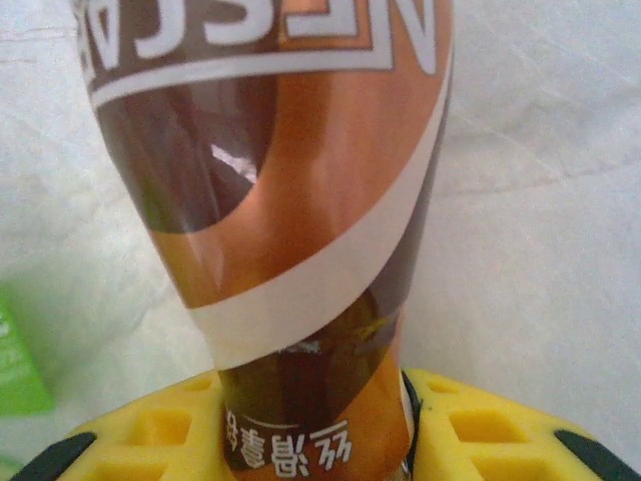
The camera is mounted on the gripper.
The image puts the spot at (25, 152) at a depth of 4.3 in.
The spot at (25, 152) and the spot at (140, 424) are 3.5 in apart.
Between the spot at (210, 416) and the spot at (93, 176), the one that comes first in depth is the spot at (210, 416).
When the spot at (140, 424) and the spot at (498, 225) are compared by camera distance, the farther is the spot at (498, 225).
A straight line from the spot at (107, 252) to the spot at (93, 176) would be 0.8 in long.
